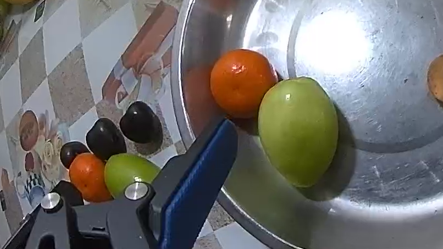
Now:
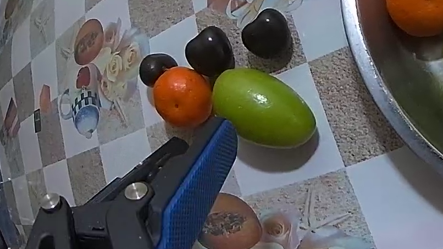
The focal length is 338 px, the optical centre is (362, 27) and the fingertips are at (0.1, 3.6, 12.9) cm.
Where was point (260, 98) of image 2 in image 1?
[133, 177]
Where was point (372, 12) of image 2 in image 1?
[201, 101]
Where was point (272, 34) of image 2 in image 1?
[139, 124]
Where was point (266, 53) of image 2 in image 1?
[141, 139]
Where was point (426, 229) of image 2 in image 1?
out of view
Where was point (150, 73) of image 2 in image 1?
[67, 159]
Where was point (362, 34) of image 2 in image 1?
[190, 123]
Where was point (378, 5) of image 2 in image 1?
[206, 93]
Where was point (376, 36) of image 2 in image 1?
[204, 122]
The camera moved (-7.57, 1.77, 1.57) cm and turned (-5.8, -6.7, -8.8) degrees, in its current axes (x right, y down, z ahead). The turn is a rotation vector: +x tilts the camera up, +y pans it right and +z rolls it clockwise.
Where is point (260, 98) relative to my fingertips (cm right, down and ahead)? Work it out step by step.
In image 1: (133, 177)
Lens distortion: too large to triangulate
Depth ≈ 15.0 cm
Right of the camera ≈ -4.7 cm
Down from the camera ≈ 3.3 cm
From the fingertips = (right, down, depth) - fingertips = (-4.7, 3.3, 15.0) - (0.1, 3.6, 12.9) = (-4.8, -0.3, 2.1) cm
Between the fingers? no
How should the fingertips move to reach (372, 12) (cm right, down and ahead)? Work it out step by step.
In image 1: (201, 101)
Lens distortion: too large to triangulate
Depth ≈ 15.9 cm
Right of the camera = (x - centre x) × depth / focal length = (372 - 362) × 15.9 / 338 = 0.5 cm
Down from the camera = (y - centre y) × depth / focal length = (12 - 27) × 15.9 / 338 = -0.7 cm
From the fingertips = (right, down, depth) - fingertips = (0.5, -0.7, 15.9) - (0.1, 3.6, 12.9) = (0.4, -4.3, 3.0) cm
Between the fingers? no
